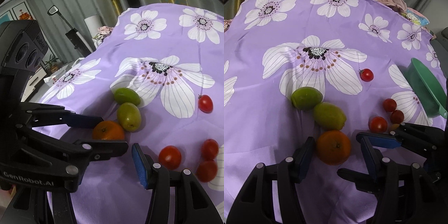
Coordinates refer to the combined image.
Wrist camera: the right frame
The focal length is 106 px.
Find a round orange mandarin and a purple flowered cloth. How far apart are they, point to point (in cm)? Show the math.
Round orange mandarin: pixel (333, 150), depth ≈ 10.4 cm
Purple flowered cloth: pixel (253, 131), depth ≈ 10.8 cm
Difference in the image plane ≈ 11.3 cm
Depth difference = 10.8 - 10.4 = 0.4 cm
Distance = √(difference in the image plane² + depth difference²) = √(11.3² + 0.4²) = 11.3 cm
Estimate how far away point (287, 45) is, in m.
0.20
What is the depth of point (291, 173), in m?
0.06
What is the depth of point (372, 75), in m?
0.21
